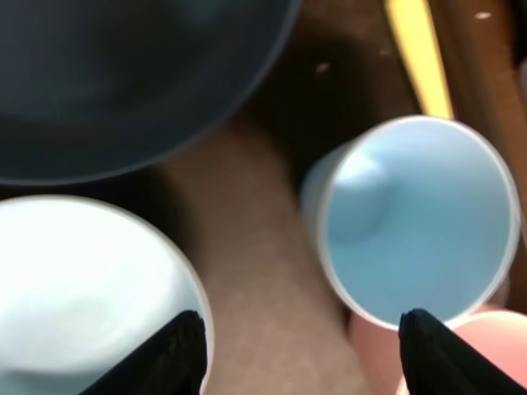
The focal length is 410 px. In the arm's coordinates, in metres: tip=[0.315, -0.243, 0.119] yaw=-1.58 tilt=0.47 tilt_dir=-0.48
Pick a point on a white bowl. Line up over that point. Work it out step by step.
White bowl: pixel (46, 282)
Spot straight below the gripper: (245, 241)
Offset right in the picture: about -0.091 m
Offset up in the picture: about -0.014 m
Picture right, in the arm's axes = (cos(yaw), sin(yaw)) = (cos(-1.58), sin(-1.58)) = (-0.009, -1.000)
Picture up, in the arm's axes = (-sin(yaw), cos(yaw)) = (1.000, -0.009)
Move = offset right * picture right + offset up * picture up = -0.091 * (-0.009, -1.000) + (-0.014) * (1.000, -0.009) = (-0.013, 0.091) m
Target = tip + move = (0.315, -0.243) + (-0.013, 0.091) = (0.302, -0.152) m
Distance to move = sqrt((-0.013)^2 + 0.091^2) = 0.092 m
Lined up to begin with (within 0.02 m)? 0.092 >= 0.02, so no
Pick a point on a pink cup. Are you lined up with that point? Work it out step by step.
Pink cup: pixel (513, 341)
Spot straight below the gripper: (245, 241)
Offset right in the picture: about 0.106 m
Offset up in the picture: about -0.034 m
Picture right, in the arm's axes = (cos(yaw), sin(yaw)) = (cos(-1.58), sin(-1.58)) = (-0.009, -1.000)
Picture up, in the arm's axes = (-sin(yaw), cos(yaw)) = (1.000, -0.009)
Move = offset right * picture right + offset up * picture up = 0.106 * (-0.009, -1.000) + (-0.034) * (1.000, -0.009) = (-0.035, -0.106) m
Target = tip + move = (0.315, -0.243) + (-0.035, -0.106) = (0.280, -0.349) m
Distance to move = sqrt((-0.035)^2 + (-0.106)^2) = 0.112 m
Lined up (within 0.02 m)? 0.112 >= 0.02, so no
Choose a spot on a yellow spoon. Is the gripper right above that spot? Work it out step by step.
Yellow spoon: pixel (406, 1)
Spot straight below the gripper: (245, 241)
Offset right in the picture: about 0.084 m
Offset up in the picture: about 0.127 m
Picture right, in the arm's axes = (cos(yaw), sin(yaw)) = (cos(-1.58), sin(-1.58)) = (-0.009, -1.000)
Picture up, in the arm's axes = (-sin(yaw), cos(yaw)) = (1.000, -0.009)
Move = offset right * picture right + offset up * picture up = 0.084 * (-0.009, -1.000) + 0.127 * (1.000, -0.009) = (0.126, -0.085) m
Target = tip + move = (0.315, -0.243) + (0.126, -0.085) = (0.441, -0.328) m
Distance to move = sqrt(0.126^2 + (-0.085)^2) = 0.152 m
Lined up (within 0.02 m)? 0.152 >= 0.02, so no
